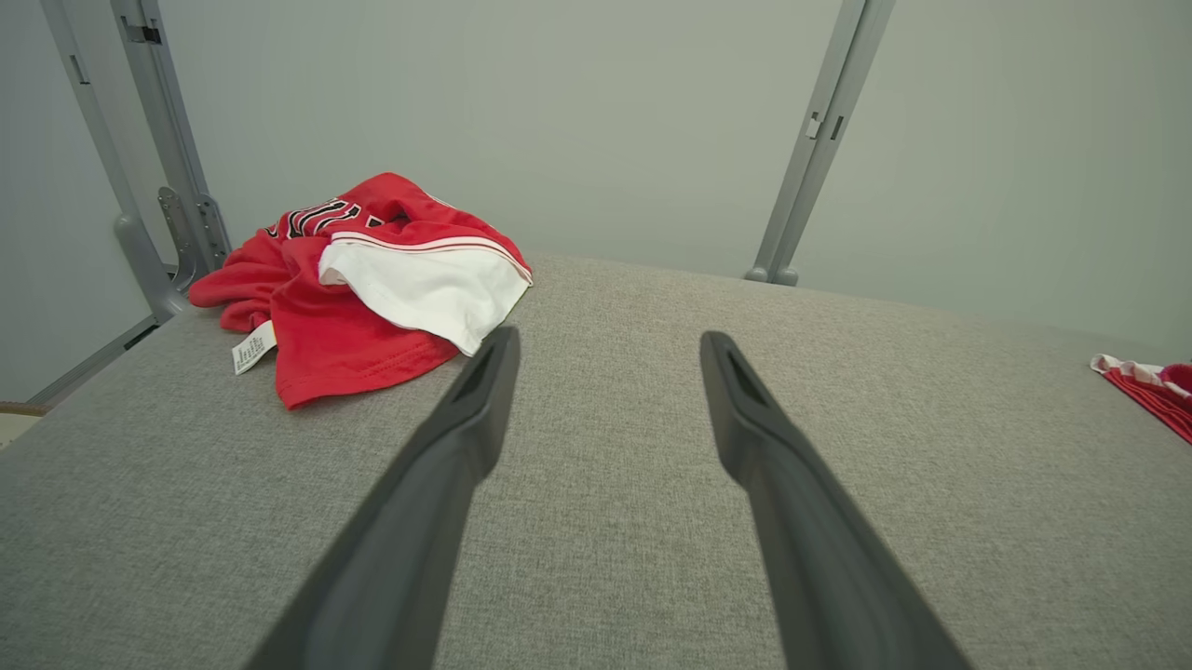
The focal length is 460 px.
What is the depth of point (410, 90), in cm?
56.6
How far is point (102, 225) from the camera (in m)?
0.53
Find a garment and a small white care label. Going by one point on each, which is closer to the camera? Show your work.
Garment: pixel (383, 243), depth ≈ 30.5 cm
Small white care label: pixel (258, 342), depth ≈ 25.6 cm
Comparison: 25.6 < 30.5
Answer: small white care label
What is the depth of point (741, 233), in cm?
69.5
